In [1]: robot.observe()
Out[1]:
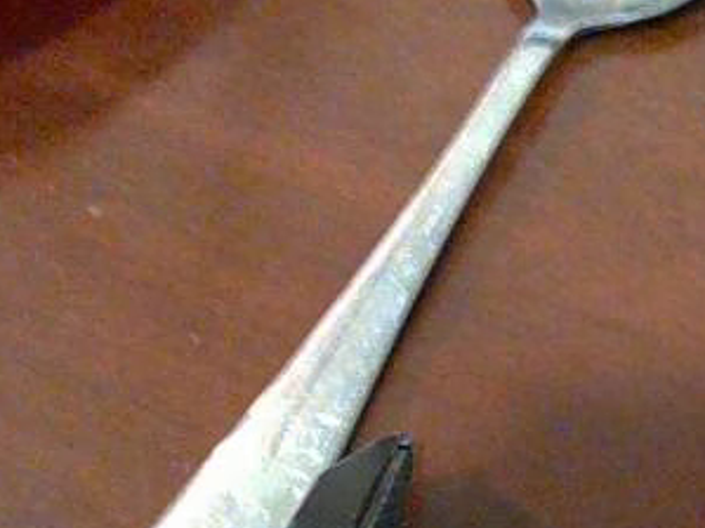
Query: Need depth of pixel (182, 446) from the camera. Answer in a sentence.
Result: It's about 0.115 meters away.
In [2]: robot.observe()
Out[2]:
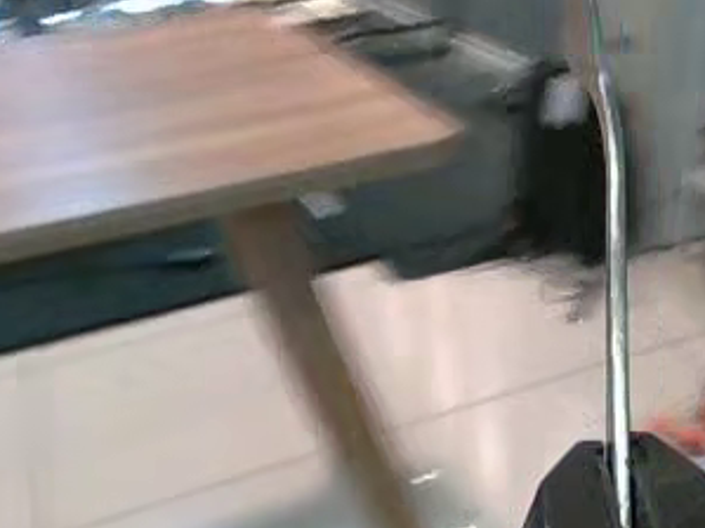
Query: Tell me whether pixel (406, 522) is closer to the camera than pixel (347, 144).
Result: nope
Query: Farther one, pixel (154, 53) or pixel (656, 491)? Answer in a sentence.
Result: I think pixel (154, 53).
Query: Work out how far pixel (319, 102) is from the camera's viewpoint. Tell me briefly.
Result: 0.797 meters.
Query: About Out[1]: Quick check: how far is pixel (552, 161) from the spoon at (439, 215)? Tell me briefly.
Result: Best guess: 0.019 meters.
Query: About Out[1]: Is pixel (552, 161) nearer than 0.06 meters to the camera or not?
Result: nope
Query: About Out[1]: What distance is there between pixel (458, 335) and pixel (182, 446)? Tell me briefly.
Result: About 0.036 meters.
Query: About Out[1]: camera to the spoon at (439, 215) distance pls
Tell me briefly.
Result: Maybe 0.125 meters.
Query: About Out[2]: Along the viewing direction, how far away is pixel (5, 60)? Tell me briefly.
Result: 1.082 meters or so.
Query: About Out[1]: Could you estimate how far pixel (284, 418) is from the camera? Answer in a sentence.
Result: It's about 0.114 meters away.
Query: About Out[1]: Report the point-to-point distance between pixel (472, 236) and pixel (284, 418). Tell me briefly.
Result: Estimated: 0.035 meters.
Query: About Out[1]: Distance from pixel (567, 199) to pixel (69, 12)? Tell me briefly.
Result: ~0.082 meters
